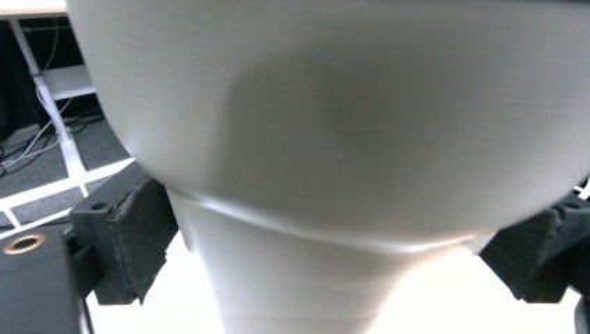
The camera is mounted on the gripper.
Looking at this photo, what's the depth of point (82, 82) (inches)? About 62.5 inches.
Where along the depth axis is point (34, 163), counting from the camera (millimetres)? Approximately 1458 millimetres.
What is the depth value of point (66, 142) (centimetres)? 148.7 centimetres.
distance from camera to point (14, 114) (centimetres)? It's 157.1 centimetres away.
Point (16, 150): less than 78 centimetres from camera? No.
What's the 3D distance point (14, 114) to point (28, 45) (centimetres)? Roughly 46.4 centimetres in a straight line.
